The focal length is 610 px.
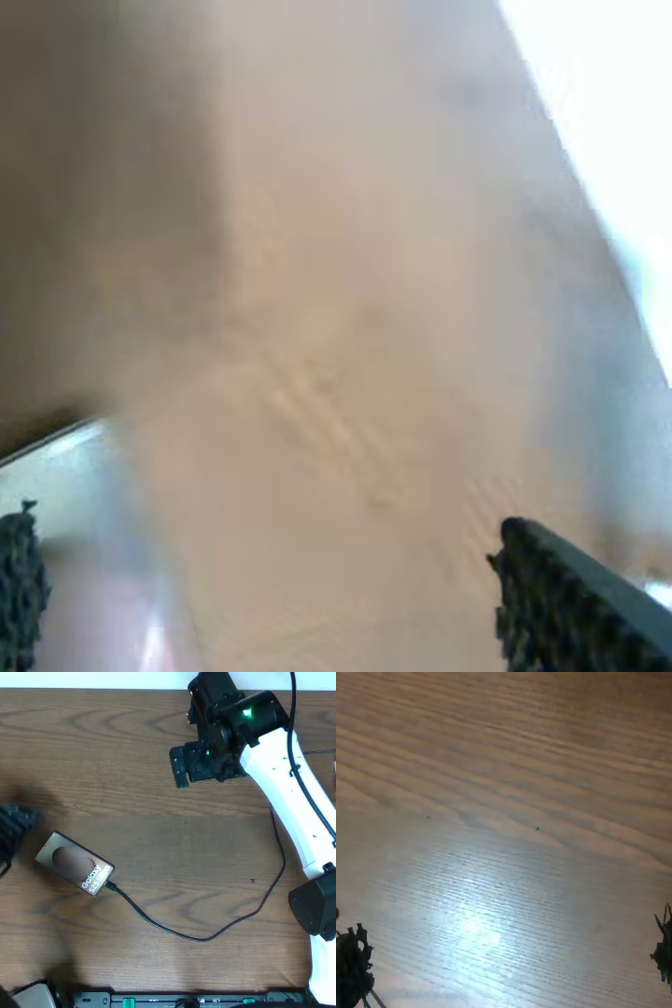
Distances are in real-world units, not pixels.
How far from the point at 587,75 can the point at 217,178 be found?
0.351m

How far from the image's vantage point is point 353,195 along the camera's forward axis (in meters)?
0.296

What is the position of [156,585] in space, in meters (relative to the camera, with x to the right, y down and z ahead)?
(-0.068, 0.094, 0.223)

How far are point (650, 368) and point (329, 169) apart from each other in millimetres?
514

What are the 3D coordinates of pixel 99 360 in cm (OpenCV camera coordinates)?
(-8.1, 0.9, 20.3)

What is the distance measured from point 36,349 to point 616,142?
47.4 centimetres

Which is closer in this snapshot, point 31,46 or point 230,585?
point 31,46

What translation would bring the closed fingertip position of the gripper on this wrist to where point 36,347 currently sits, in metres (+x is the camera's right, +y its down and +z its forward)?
(-0.087, -0.030, 0.091)

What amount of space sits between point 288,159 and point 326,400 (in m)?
0.111

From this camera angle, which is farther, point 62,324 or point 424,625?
point 424,625

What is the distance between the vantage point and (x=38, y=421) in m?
0.188

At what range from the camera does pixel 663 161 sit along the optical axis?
49.7 centimetres

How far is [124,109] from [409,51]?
0.585ft

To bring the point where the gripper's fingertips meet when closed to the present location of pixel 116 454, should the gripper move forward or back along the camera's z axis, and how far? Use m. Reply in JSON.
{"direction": "forward", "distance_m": 0.114}

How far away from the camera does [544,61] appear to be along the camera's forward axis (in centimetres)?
44.0

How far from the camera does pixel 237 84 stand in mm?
240

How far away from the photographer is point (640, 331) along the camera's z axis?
63.2 cm

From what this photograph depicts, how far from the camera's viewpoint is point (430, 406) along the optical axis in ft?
1.163

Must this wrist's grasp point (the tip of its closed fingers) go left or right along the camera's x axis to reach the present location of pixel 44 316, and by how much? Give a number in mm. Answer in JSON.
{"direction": "left", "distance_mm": 85}

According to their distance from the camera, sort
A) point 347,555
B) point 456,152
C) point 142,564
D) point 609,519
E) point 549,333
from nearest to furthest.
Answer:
1. point 142,564
2. point 347,555
3. point 456,152
4. point 549,333
5. point 609,519

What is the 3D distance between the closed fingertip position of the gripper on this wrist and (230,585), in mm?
175

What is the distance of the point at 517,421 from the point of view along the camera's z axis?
1.439 ft

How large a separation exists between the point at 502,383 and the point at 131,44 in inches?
12.26

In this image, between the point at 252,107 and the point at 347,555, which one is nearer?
the point at 252,107

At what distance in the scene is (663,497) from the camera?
2.364 feet

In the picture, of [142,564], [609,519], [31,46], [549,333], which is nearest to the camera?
[31,46]

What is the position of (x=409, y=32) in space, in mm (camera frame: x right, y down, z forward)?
(38, -160, 322)
